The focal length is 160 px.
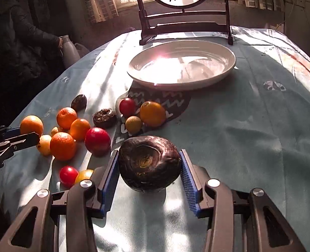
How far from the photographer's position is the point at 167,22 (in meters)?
1.021

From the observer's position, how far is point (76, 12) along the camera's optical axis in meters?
1.145

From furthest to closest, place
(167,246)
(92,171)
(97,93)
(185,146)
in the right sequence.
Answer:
(97,93)
(185,146)
(92,171)
(167,246)

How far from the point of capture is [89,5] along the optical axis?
894mm

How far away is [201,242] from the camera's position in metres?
0.113

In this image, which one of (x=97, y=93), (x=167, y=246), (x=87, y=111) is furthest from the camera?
(x=97, y=93)

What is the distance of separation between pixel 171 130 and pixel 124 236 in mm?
158

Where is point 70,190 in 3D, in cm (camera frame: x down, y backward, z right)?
(3.4, -6.7, -4.3)

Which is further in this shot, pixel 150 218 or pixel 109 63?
pixel 109 63

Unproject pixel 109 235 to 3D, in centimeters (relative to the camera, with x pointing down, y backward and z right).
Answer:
(12.1, -13.5, -4.9)

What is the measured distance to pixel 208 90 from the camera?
0.272 m

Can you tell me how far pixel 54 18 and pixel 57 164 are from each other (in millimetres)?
1738

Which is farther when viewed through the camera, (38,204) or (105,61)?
(105,61)

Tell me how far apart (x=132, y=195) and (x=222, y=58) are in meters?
0.347

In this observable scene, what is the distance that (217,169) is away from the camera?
6.58 inches

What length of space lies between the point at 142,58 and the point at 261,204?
412 mm

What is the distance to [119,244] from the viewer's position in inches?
4.93

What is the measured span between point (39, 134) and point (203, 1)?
0.604m

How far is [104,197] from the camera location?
7.0 centimetres

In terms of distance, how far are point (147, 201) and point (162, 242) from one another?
51mm

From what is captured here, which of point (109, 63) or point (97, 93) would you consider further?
point (109, 63)

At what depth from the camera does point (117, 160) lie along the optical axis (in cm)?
10.9

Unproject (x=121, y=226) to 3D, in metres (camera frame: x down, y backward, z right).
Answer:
(0.112, -0.143, -0.036)
